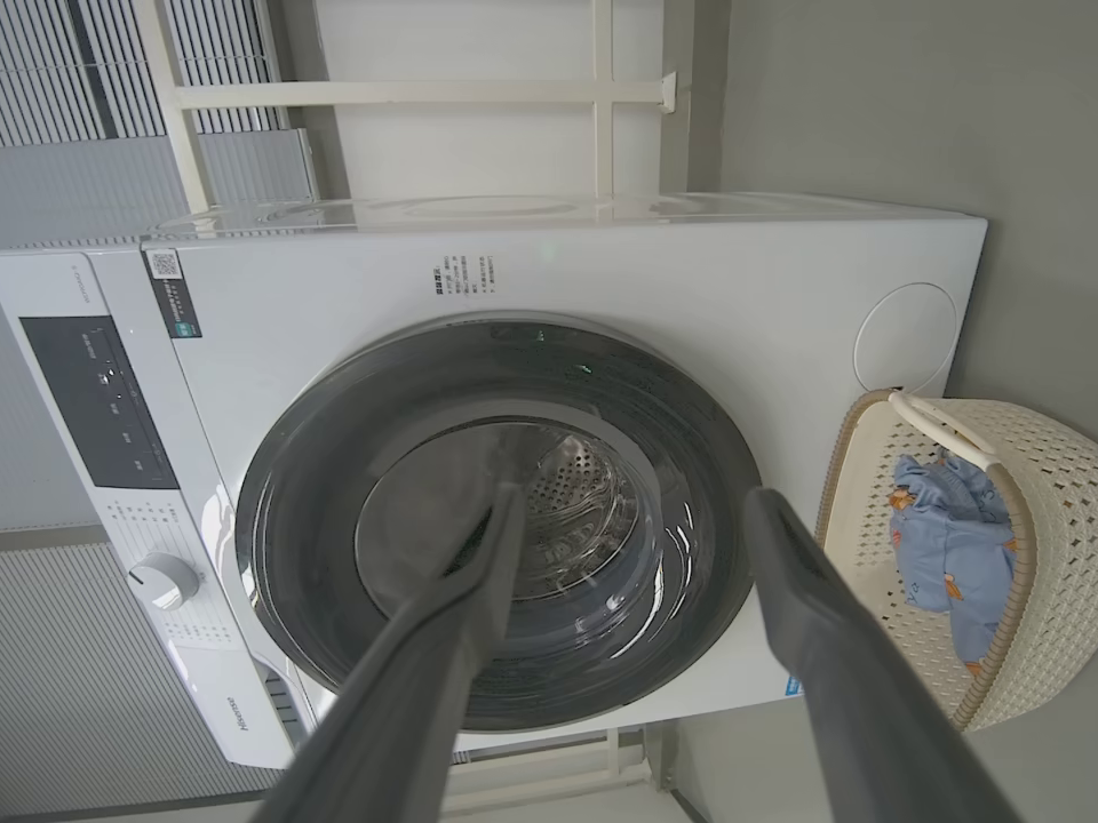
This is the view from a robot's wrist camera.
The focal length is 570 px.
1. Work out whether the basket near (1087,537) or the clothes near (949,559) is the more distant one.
clothes
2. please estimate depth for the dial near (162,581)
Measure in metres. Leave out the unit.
0.477
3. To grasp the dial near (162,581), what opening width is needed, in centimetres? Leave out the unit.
5.1
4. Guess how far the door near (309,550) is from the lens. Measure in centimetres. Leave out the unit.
46.8
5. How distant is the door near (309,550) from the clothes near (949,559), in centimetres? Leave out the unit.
51.1
